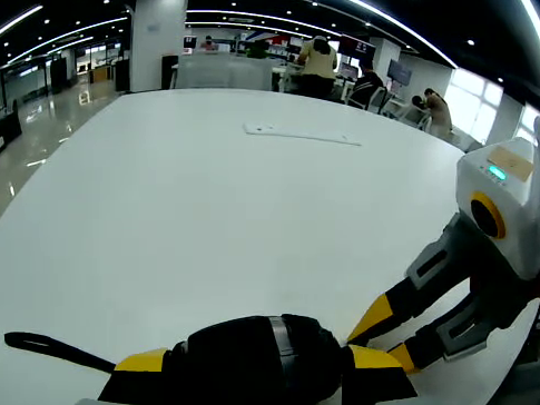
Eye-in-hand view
is the black tape measure at (255,369) further away than 1.5 inches from cam Yep.
What is the direct line distance between the black tape measure at (255,369) and point (277,99)? 36.5 inches
Could you estimate how far point (277,99) is from the camera? Maybe 34.2 inches.
